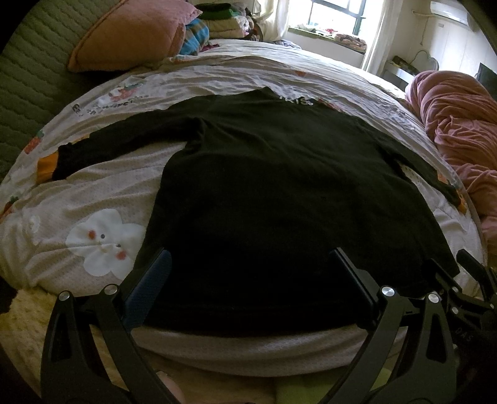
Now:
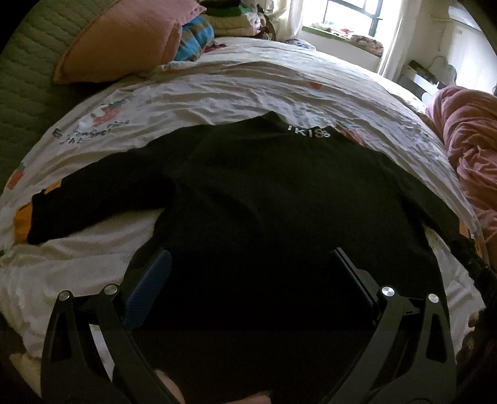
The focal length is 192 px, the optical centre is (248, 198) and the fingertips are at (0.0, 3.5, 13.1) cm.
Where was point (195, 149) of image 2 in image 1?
[209, 107]
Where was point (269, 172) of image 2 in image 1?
[268, 120]
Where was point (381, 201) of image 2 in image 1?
[359, 144]
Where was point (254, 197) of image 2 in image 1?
[258, 133]
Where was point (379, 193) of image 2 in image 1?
[356, 139]
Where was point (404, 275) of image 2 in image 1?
[390, 199]
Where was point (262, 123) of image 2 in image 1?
[259, 94]
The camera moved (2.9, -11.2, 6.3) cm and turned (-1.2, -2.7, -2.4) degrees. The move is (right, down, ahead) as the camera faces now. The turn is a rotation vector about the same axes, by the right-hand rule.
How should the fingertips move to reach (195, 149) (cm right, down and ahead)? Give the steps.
Same point in image 1: (209, 107)
Lens distortion: too large to triangulate
Estimated depth ≈ 27.5 cm
Right of the camera ≈ -7.9 cm
Down from the camera ≈ -7.4 cm
Offset = (right, down, depth) − fingertips = (-7.9, -7.4, 27.5) − (0.0, 3.5, 13.1) = (-7.9, -10.9, 14.4) cm
Between the fingers? no
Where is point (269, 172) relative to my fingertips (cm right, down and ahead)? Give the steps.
Same point in image 1: (268, 120)
Lens distortion: too large to triangulate
Estimated depth ≈ 26.2 cm
Right of the camera = (x − centre x) × depth / focal length = (269 − 248) × 26.2 / 192 = 2.9 cm
Down from the camera = (y − centre y) × depth / focal length = (172 − 198) × 26.2 / 192 = -3.5 cm
Offset = (right, down, depth) − fingertips = (2.9, -3.5, 26.2) − (0.0, 3.5, 13.1) = (2.9, -7.0, 13.1) cm
Between the fingers? no
